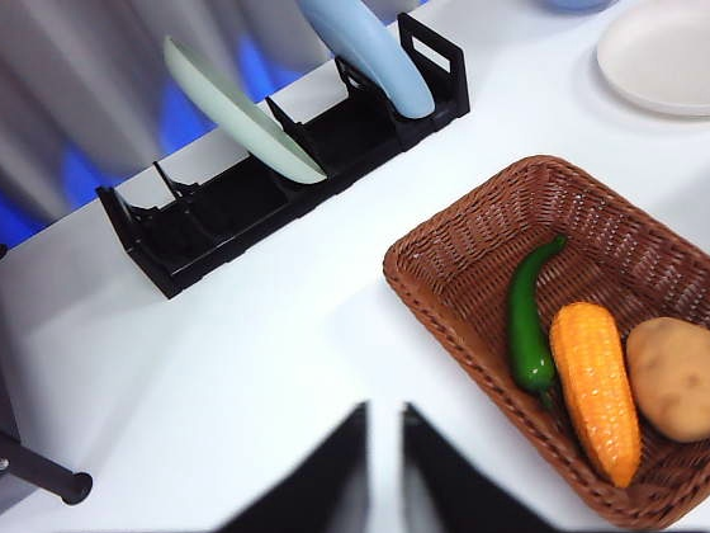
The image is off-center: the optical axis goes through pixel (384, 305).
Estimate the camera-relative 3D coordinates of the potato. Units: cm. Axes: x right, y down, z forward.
[19.3, 4.0, 37.7]
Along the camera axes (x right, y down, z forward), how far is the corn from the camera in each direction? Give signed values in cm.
[14.3, 2.4, 41.3]
